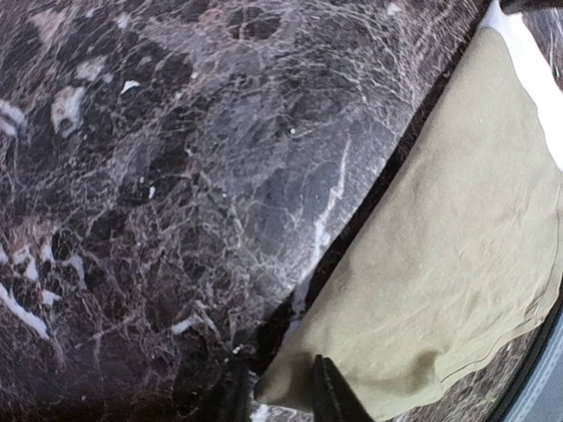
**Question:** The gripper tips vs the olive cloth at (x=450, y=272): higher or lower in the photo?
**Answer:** The gripper tips are lower in the photo.

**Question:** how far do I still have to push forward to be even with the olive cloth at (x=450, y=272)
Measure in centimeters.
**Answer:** 3.4 centimeters or so.

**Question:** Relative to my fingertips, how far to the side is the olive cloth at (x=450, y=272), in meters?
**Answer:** Around 0.076 meters right.

